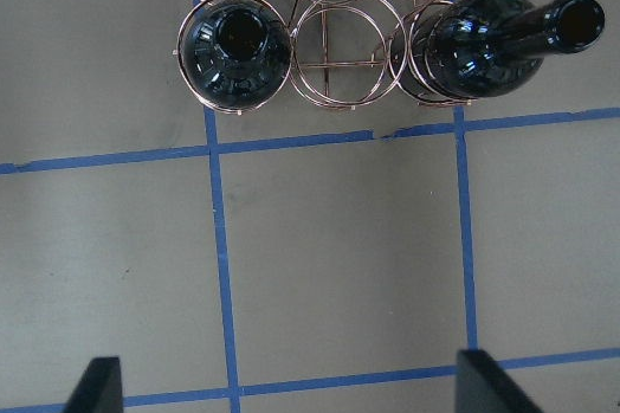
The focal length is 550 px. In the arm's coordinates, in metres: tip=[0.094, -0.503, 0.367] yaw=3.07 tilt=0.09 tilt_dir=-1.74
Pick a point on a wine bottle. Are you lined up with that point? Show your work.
Wine bottle: pixel (482, 47)
Spot straight below the gripper: (255, 222)
Gap right in the image ≈ 0.142 m
Gap up in the image ≈ 0.128 m
Image right, in the arm's axes = (cos(yaw), sin(yaw)) = (cos(3.07), sin(3.07)) = (-0.997, 0.072)
Image up, in the arm's axes = (-sin(yaw), cos(yaw)) = (-0.072, -0.997)
Move = gap right × image right + gap up × image up = 0.142 × (-0.997, 0.072) + 0.128 × (-0.072, -0.997) = (-0.151, -0.117) m
Target = tip + move = (0.094, -0.503) + (-0.151, -0.117) = (-0.057, -0.620) m
Length of the move = √((-0.151)² + (-0.117)²) = 0.191 m
Lined up (within 0.02 m)? 0.191 ≥ 0.02, so no
